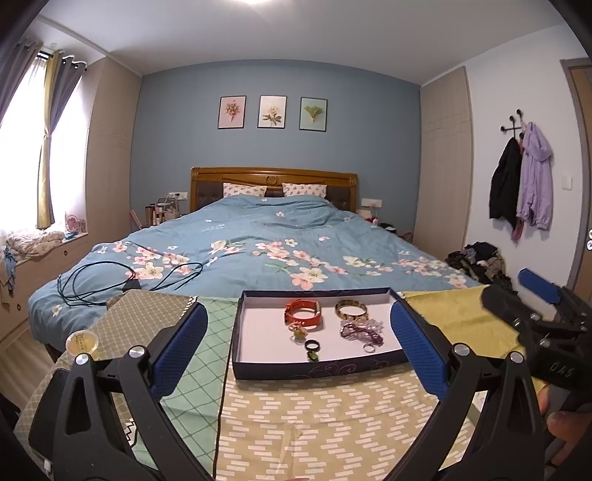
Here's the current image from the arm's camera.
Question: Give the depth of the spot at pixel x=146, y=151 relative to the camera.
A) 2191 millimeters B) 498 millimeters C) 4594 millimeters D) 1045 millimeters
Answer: A) 2191 millimeters

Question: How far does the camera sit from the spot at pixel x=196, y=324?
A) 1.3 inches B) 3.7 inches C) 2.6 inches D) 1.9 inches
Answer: B) 3.7 inches

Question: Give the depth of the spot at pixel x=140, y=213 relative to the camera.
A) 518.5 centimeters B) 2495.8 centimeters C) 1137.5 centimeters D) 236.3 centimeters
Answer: D) 236.3 centimeters

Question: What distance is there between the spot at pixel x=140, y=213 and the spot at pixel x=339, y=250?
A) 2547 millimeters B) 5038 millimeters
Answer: A) 2547 millimeters

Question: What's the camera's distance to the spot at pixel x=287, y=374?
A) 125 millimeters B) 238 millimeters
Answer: B) 238 millimeters

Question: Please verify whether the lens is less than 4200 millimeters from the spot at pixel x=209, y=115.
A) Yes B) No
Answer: A) Yes

